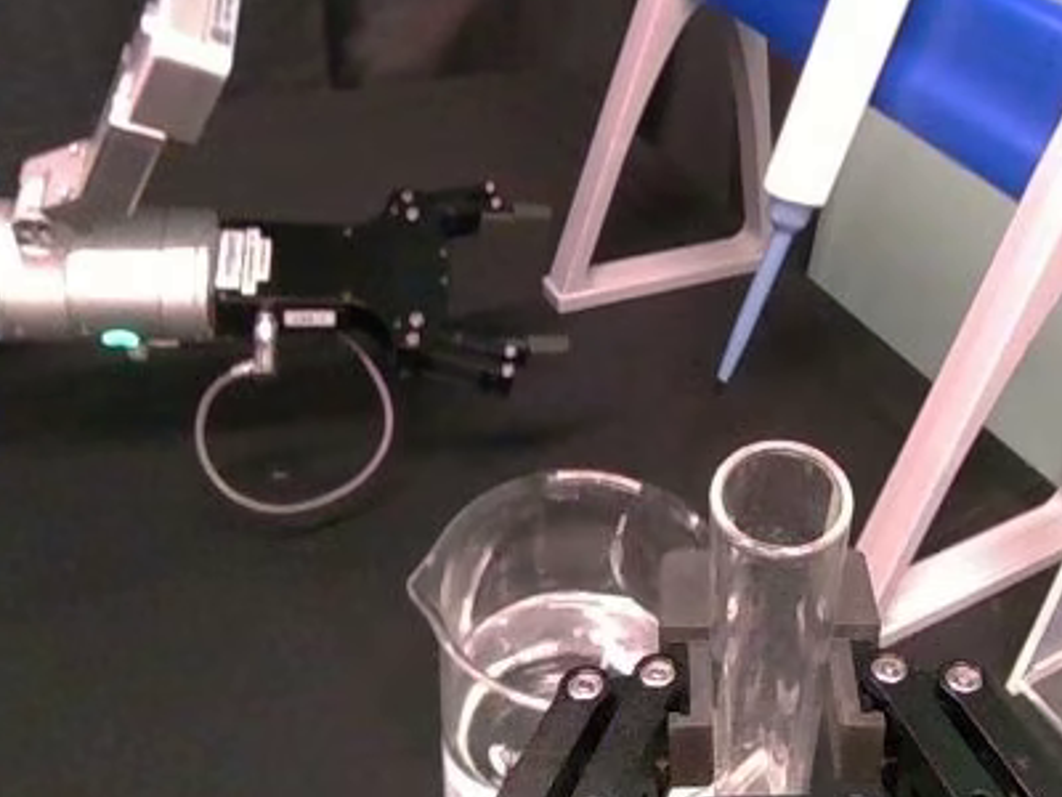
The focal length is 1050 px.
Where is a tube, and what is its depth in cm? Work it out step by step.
Pixel: (781, 506)
Edge pixels: (715, 619), (834, 619)
Size in the image = 834 - 715 = 119 px
True size: about 1.6 cm
Depth = focal length * true size / size in the image = 1050 * 1.6 / 119 = 14.1 cm
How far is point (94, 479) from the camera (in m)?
0.483
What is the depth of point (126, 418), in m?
0.519
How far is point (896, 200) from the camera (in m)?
1.037
